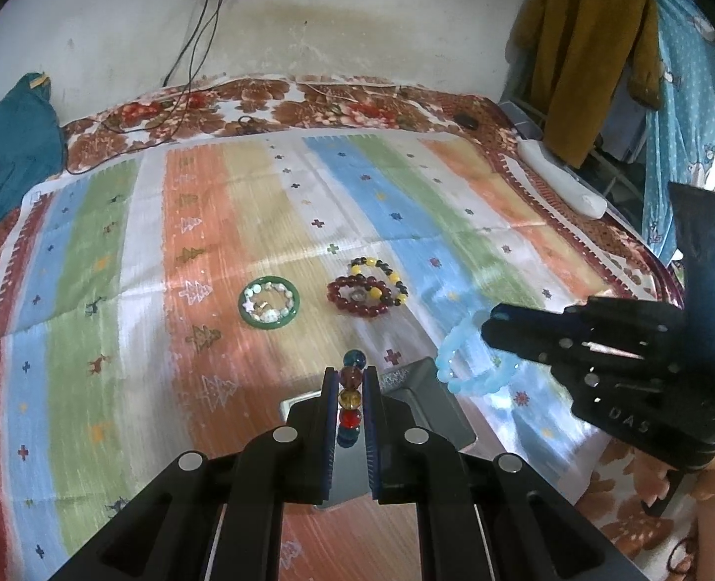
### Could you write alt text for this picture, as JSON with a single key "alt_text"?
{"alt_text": "Two black grippers handle beaded bracelets above a striped cloth, with a grey tray and more bracelets lying nearby."}

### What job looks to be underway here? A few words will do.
Sorting beaded bracelets

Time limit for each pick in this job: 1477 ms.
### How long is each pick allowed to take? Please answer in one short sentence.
Each pick may take up to 1477 ms.

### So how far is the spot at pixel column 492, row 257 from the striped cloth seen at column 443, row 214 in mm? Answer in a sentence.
It's about 125 mm.

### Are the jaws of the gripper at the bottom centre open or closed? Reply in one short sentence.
They are nearly closed, with a string of colourful beads between the tips.

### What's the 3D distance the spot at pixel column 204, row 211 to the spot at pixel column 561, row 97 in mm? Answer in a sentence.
That's roughly 1200 mm.

